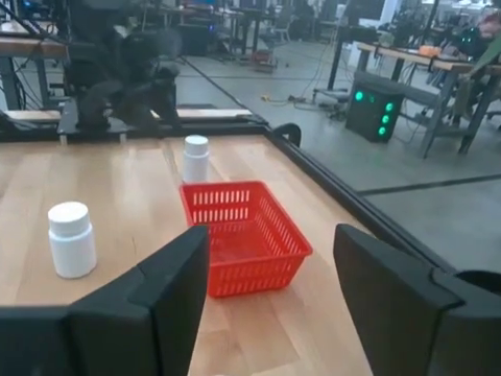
[request] Is the basket at (259, 245) within a 47 cm straight-line reach from the fingertips of the gripper? (Y/N)
[reply] Y.
[request] in this photo, which way does the basket at (259, 245) have to slide to end up at the white cap at (69, 213): right or left?
[reply] left
